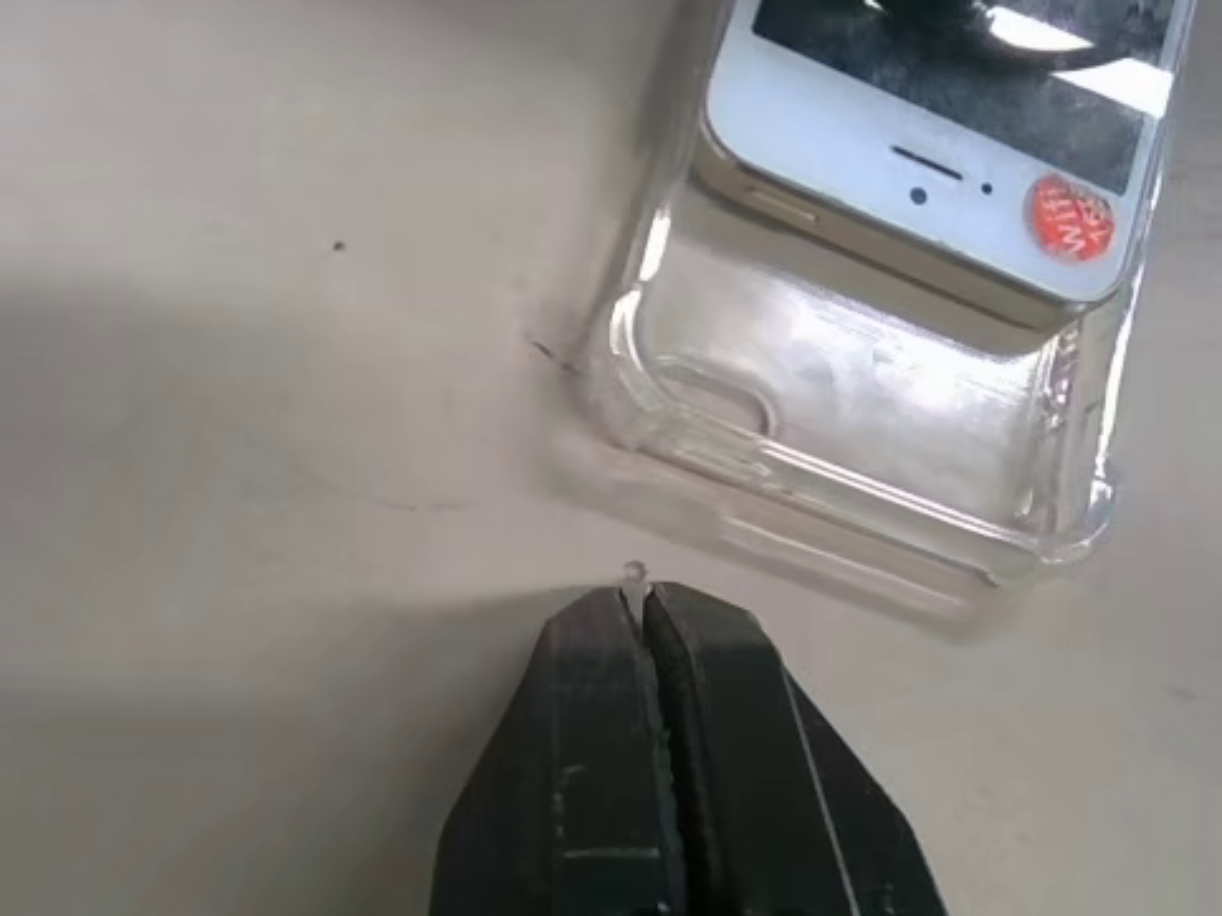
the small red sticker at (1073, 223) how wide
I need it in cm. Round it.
~1 centimetre.
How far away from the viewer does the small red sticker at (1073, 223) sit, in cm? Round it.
~11 centimetres.
